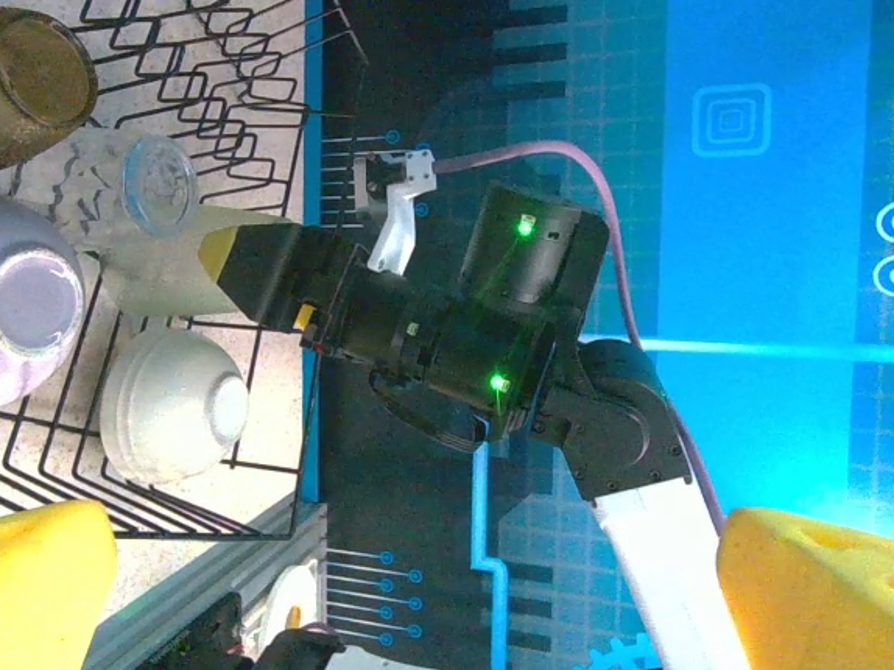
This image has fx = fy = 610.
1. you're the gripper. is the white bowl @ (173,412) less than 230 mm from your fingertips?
no
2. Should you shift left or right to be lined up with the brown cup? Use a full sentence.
To line up with the brown cup, the gripper must shift left.
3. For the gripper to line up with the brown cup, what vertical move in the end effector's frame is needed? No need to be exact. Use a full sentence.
Viewed through the wrist-mounted camera, the brown cup is displaced vertically from the gripper's boresight by 41 mm up.
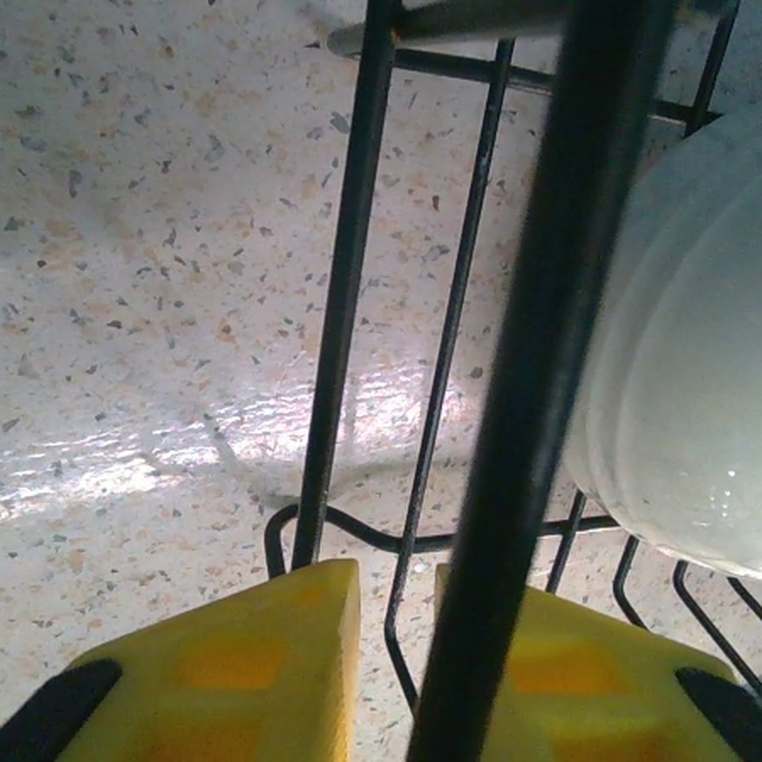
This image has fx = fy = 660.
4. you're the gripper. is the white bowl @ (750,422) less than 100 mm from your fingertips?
yes
